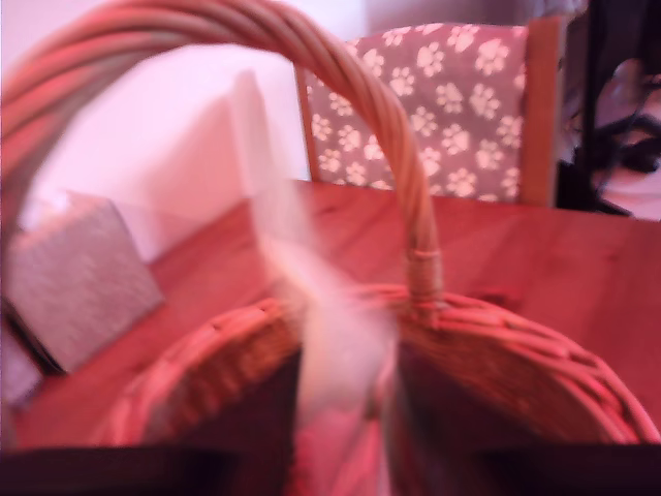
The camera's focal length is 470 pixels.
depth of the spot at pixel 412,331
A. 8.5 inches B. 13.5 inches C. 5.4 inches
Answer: A
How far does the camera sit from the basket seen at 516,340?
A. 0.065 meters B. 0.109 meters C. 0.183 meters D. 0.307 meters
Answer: C
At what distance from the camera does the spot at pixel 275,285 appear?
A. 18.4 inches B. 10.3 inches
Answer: A
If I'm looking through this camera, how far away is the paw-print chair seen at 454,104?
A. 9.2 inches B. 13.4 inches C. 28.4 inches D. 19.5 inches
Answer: D
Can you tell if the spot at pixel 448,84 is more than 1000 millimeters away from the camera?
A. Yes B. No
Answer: B
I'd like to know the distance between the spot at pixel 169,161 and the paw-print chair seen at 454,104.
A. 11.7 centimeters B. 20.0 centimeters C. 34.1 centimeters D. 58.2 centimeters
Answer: C
